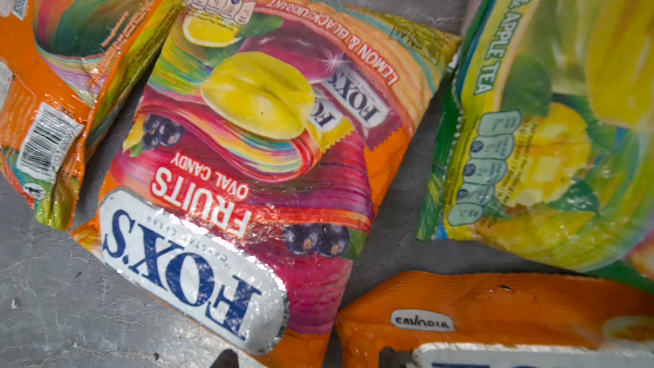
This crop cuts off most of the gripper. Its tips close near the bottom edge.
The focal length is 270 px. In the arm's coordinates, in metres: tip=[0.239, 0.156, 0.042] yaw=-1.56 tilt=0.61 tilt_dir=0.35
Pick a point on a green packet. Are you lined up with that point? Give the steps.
Green packet: at (557, 162)
Where the gripper would land if it went straight down: (306, 358)
Offset right in the picture: about 0.082 m
Offset up in the picture: about 0.062 m
Picture right, in the arm's axes = (cos(yaw), sin(yaw)) = (cos(-1.56), sin(-1.56)) = (0.011, -1.000)
Picture up, in the arm's axes = (-sin(yaw), cos(yaw)) = (1.000, 0.011)
Move = offset right * picture right + offset up * picture up = 0.082 * (0.011, -1.000) + 0.062 * (1.000, 0.011) = (0.063, -0.081) m
Target = tip + move = (0.239, 0.156) + (0.063, -0.081) = (0.302, 0.075) m
Distance to move = sqrt(0.063^2 + (-0.081)^2) = 0.103 m
Lined up (within 0.02 m)? 0.103 >= 0.02, so no
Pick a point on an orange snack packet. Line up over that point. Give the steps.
Orange snack packet: at (546, 366)
Where the gripper would land if it went straight down: (306, 358)
Offset right in the picture: about 0.079 m
Offset up in the picture: about 0.001 m
Picture right, in the arm's axes = (cos(yaw), sin(yaw)) = (cos(-1.56), sin(-1.56)) = (0.011, -1.000)
Picture up, in the arm's axes = (-sin(yaw), cos(yaw)) = (1.000, 0.011)
Move = offset right * picture right + offset up * picture up = 0.079 * (0.011, -1.000) + 0.001 * (1.000, 0.011) = (0.002, -0.079) m
Target = tip + move = (0.239, 0.156) + (0.002, -0.079) = (0.241, 0.077) m
Distance to move = sqrt(0.002^2 + (-0.079)^2) = 0.079 m
Lined up to begin with (within 0.02 m)? 0.079 >= 0.02, so no
